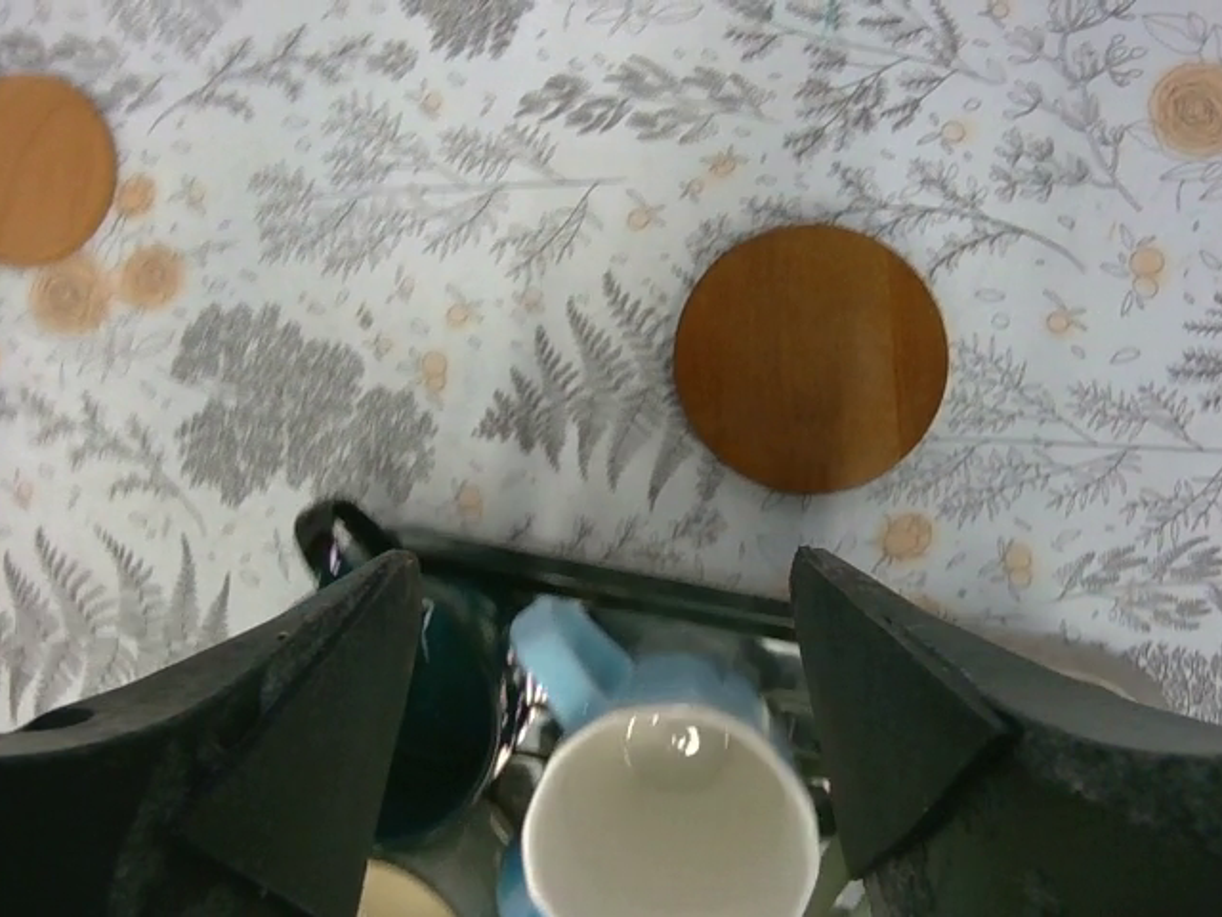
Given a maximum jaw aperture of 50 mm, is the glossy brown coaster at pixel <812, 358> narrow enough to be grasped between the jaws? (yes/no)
no
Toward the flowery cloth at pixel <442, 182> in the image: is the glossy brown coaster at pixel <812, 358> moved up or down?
up
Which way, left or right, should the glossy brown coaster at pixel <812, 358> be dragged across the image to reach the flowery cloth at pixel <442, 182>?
left
